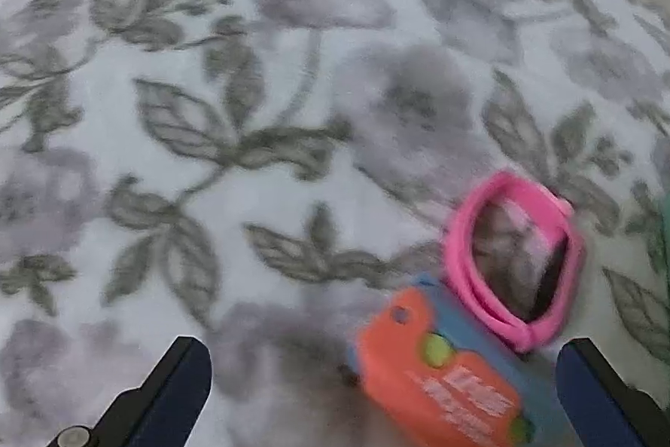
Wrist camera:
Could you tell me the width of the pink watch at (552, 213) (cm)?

5.1

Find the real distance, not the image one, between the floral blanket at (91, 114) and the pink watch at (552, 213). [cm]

19.2

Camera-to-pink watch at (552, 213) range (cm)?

16.9

